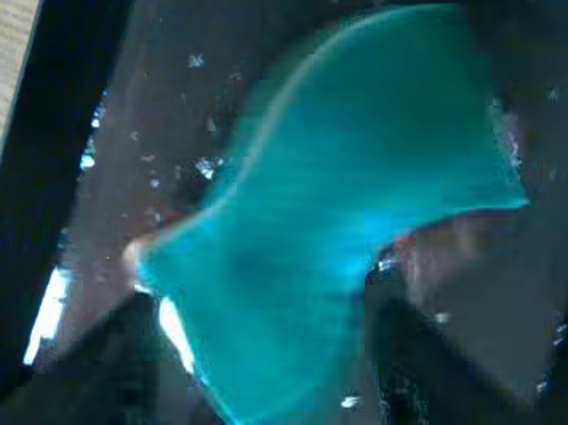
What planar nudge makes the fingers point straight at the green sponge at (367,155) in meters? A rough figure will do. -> 0.02 metres right, then 0.02 metres up
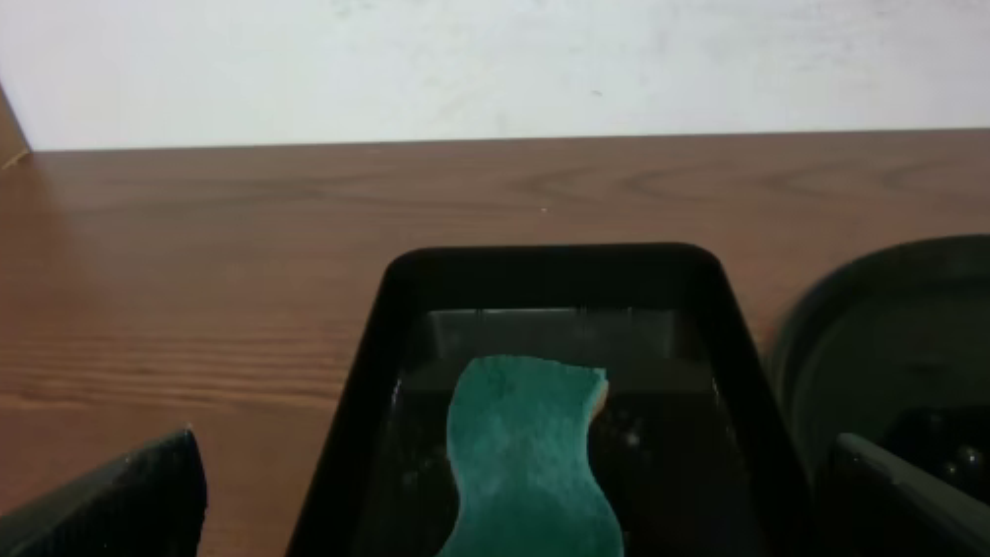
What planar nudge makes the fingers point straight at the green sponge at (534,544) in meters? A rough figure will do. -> 0.01 metres right, then 0.12 metres down
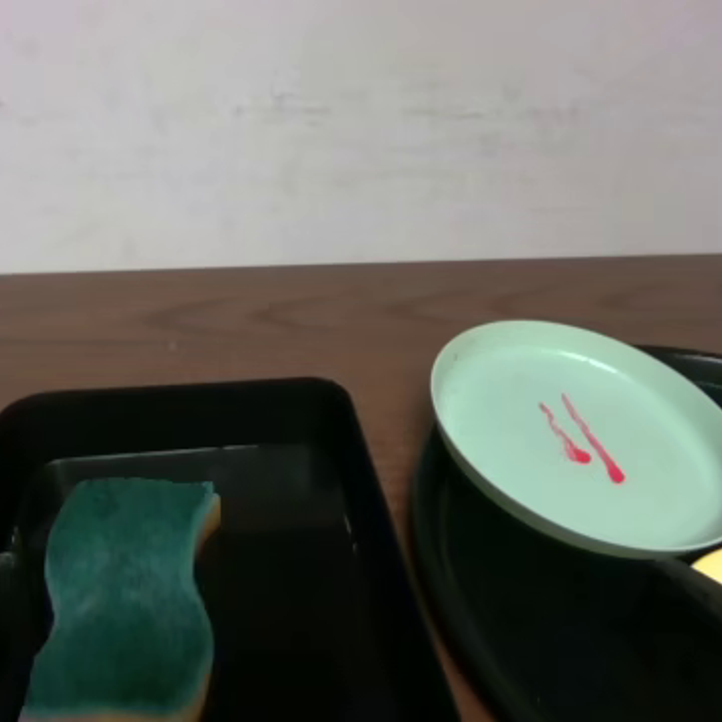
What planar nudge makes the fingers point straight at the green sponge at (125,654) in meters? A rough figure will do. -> 0.08 metres left, then 0.13 metres down
